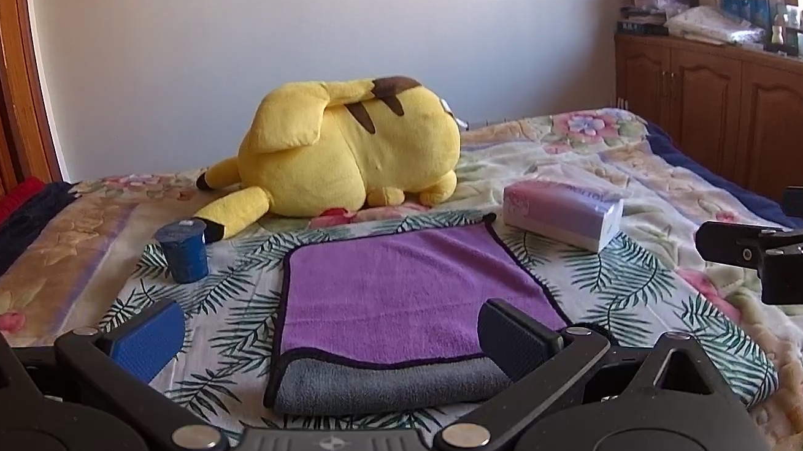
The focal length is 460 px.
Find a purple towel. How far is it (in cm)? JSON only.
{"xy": [376, 329], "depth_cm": 42.5}
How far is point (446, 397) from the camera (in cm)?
32.2
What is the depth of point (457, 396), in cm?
32.1
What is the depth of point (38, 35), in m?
1.559
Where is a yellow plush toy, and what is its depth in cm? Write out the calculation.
Position in the image: (321, 147)
Edges: (313, 82), (333, 208)
Apparent size = √((333 - 313)² + (208 - 82)²) = 128 px
Real size ≈ 21.2 cm
Depth = focal length × real size / apparent size = 460 × 21.2 / 128 = 76.2 cm
